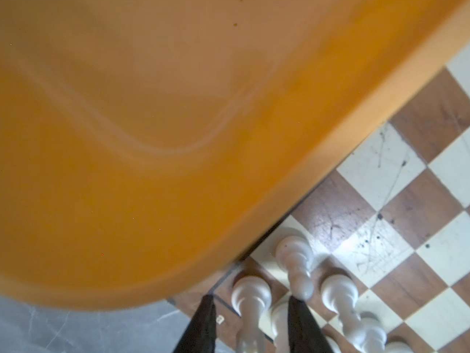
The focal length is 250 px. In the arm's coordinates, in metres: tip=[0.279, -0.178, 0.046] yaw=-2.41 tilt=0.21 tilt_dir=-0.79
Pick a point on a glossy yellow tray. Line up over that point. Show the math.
Glossy yellow tray: pixel (141, 97)
Where the gripper would land: (250, 309)
Error right in the image ≈ -0.046 m
Error up in the image ≈ 0.074 m
Image right, in the arm's axes = (cos(yaw), sin(yaw)) = (cos(-2.41), sin(-2.41)) = (-0.744, -0.668)
Image up, in the arm's axes = (-sin(yaw), cos(yaw)) = (0.668, -0.744)
Move = error right · image right + error up · image up = -0.046 · (-0.744, -0.668) + 0.074 · (0.668, -0.744) = (0.084, -0.024) m
Target = tip + move = (0.279, -0.178) + (0.084, -0.024) = (0.363, -0.202) m
Length of the move = √(0.084² + (-0.024)²) = 0.087 m
Lined up before the move (within 0.02 m)? 0.087 ≥ 0.02, so no
